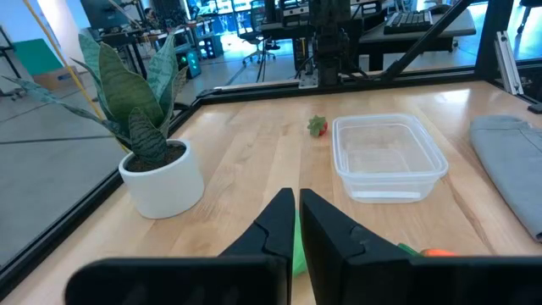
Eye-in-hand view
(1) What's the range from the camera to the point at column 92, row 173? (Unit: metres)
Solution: approx. 2.542 metres
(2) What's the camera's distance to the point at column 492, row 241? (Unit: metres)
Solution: approx. 0.270 metres
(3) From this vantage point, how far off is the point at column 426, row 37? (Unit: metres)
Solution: approx. 0.651 metres
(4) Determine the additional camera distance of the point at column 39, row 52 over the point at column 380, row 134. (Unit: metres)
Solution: approx. 4.503 metres
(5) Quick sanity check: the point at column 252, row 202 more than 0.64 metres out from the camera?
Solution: no
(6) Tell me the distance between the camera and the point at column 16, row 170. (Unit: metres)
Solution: approx. 2.850 metres
